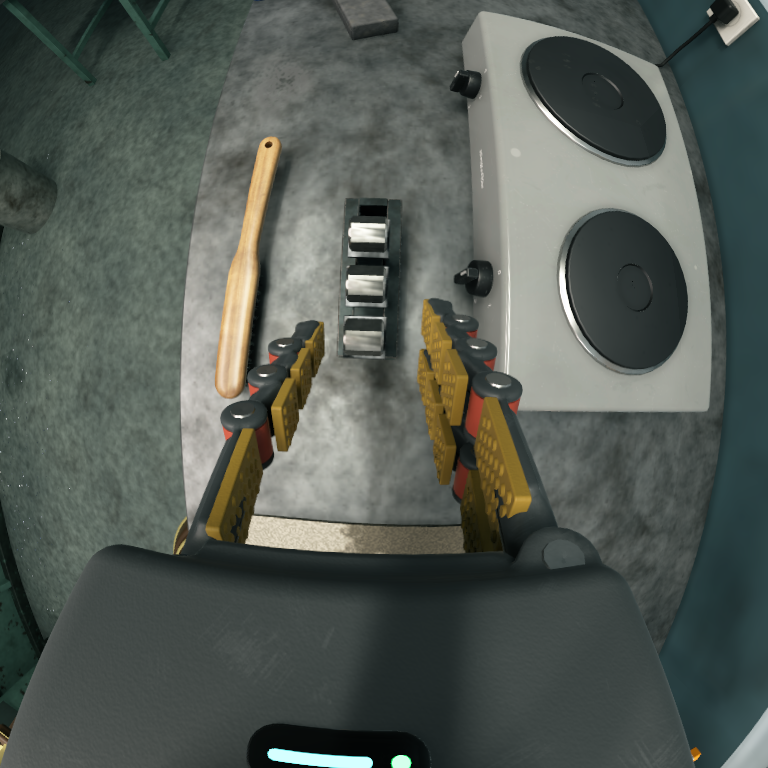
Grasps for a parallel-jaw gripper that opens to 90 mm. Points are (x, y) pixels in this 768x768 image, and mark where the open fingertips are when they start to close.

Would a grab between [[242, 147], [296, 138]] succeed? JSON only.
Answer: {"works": false, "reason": "slips"}

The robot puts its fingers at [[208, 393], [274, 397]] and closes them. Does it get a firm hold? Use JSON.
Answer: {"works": false, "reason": "off_balance"}

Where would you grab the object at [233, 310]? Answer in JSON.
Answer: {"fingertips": [[218, 272], [287, 258]]}

